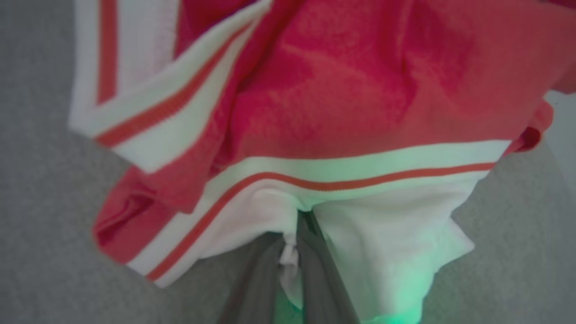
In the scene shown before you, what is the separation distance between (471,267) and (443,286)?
0.068 ft

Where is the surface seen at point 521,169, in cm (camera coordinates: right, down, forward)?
(15.0, 0.4, 13.5)

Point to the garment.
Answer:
[337, 103]

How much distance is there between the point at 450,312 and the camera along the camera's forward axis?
10.1 cm

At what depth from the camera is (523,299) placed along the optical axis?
119 mm

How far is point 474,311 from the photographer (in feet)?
0.347

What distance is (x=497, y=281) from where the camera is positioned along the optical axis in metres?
0.113

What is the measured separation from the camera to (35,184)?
6.9 centimetres

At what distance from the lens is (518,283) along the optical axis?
0.389 feet

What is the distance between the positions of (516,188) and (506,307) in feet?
0.225

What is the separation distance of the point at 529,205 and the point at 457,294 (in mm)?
86

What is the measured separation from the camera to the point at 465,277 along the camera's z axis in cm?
10.6

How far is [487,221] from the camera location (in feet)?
0.382

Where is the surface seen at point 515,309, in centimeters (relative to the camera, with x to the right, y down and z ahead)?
(12.8, 8.2, 11.6)
